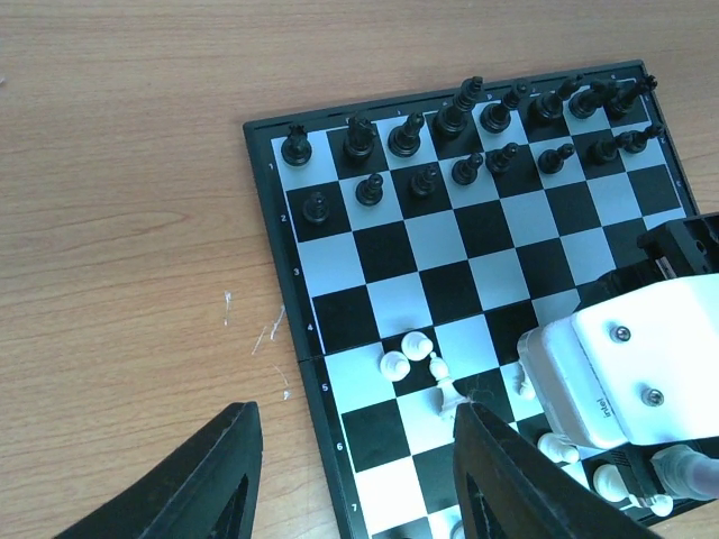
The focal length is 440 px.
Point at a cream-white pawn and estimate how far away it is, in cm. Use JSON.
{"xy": [418, 345], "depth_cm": 24.0}
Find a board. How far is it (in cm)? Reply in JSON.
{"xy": [475, 264], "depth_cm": 26.1}
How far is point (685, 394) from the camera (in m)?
0.130
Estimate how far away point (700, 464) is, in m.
0.166
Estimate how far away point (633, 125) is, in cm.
29.6
